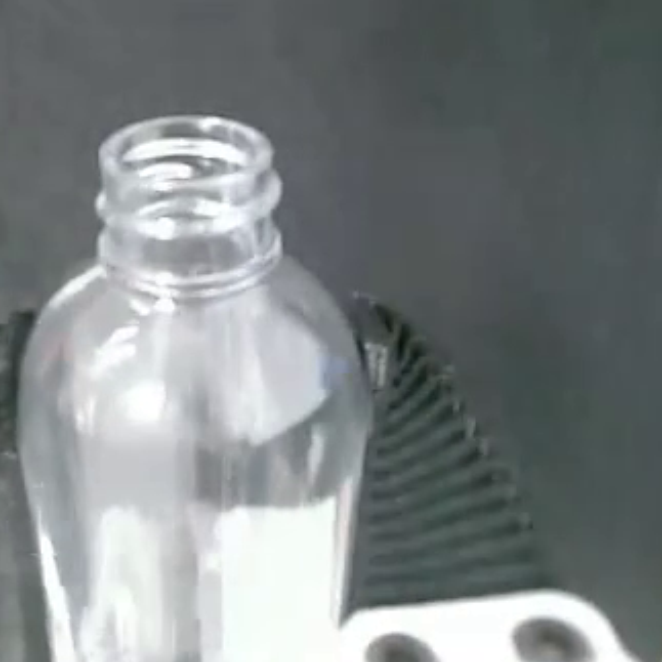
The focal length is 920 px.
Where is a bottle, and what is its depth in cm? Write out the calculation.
Location: (193, 398)
Edges: (21, 417), (367, 417)
Size in the image = 367 - 21 = 346 px
Actual size ≈ 4.2 cm
Depth = focal length · actual size / size in the image = 920 · 4.2 / 346 = 11.2 cm
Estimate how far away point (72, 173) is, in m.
0.201
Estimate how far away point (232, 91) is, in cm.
19.8
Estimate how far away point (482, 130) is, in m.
0.204
